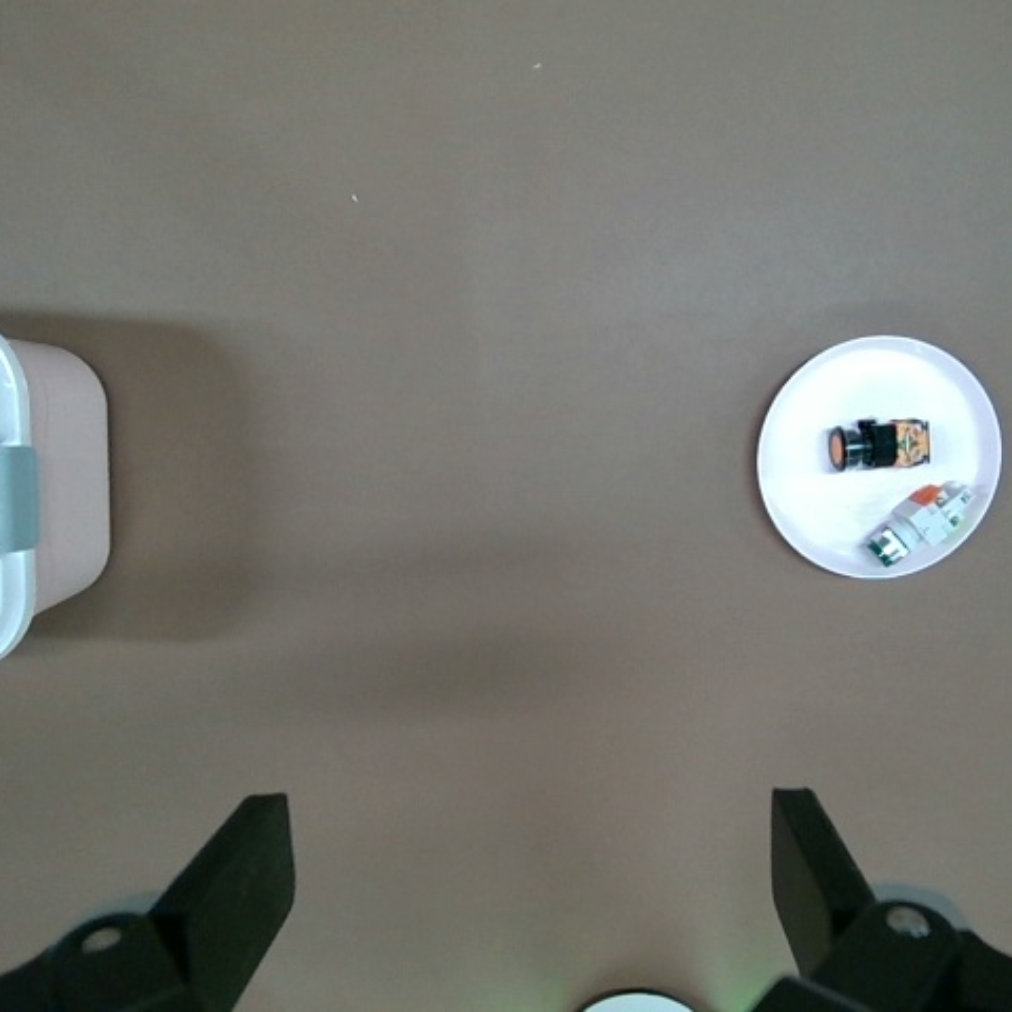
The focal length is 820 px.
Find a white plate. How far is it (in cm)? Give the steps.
Pixel: (825, 511)
Endpoints: (757, 456), (1000, 456)
Size in pixels = 1000 - 757 = 243 px
Actual size ≈ 18.4 cm
Depth = focal length × actual size / size in pixels = 820 × 18.4 / 243 = 62.1 cm
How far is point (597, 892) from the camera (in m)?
0.687
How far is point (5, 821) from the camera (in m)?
0.690
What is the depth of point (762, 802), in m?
0.673
